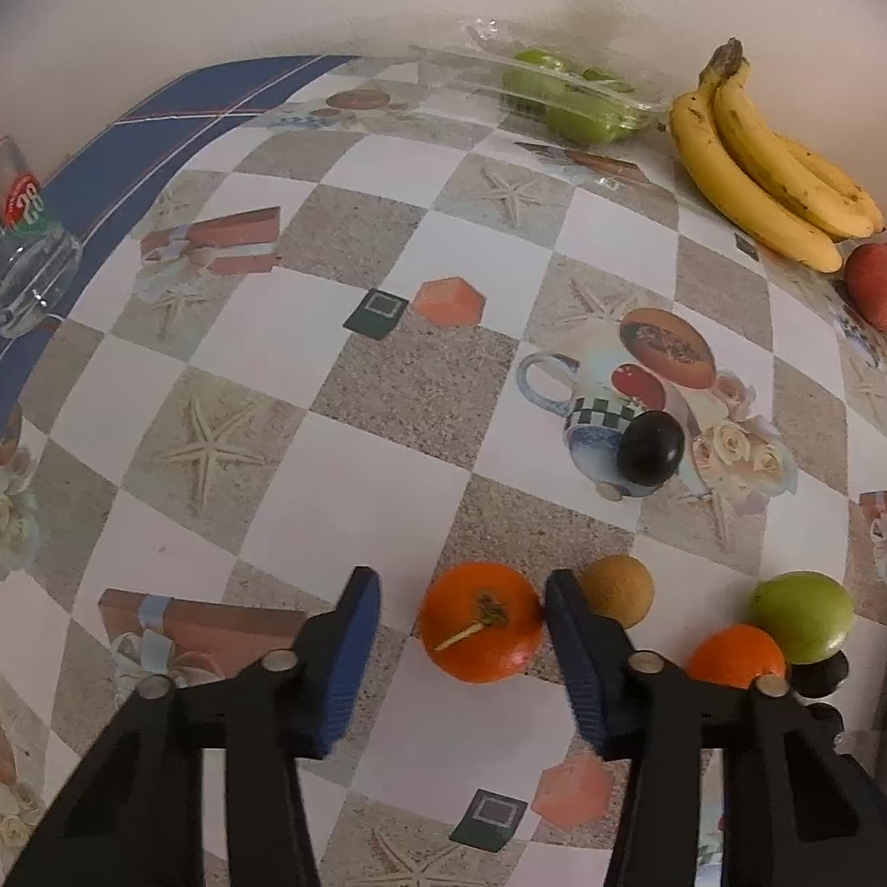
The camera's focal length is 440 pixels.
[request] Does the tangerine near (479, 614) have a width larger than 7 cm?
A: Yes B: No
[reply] B: No
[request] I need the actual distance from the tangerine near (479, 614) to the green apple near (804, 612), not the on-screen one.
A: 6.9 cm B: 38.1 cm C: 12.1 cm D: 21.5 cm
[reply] C: 12.1 cm
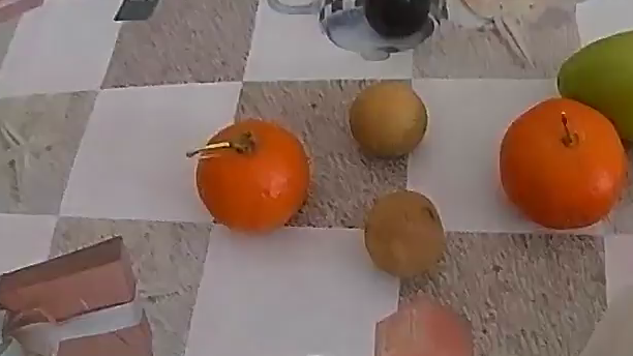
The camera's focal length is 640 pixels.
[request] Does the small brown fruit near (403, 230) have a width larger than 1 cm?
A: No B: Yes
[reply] B: Yes
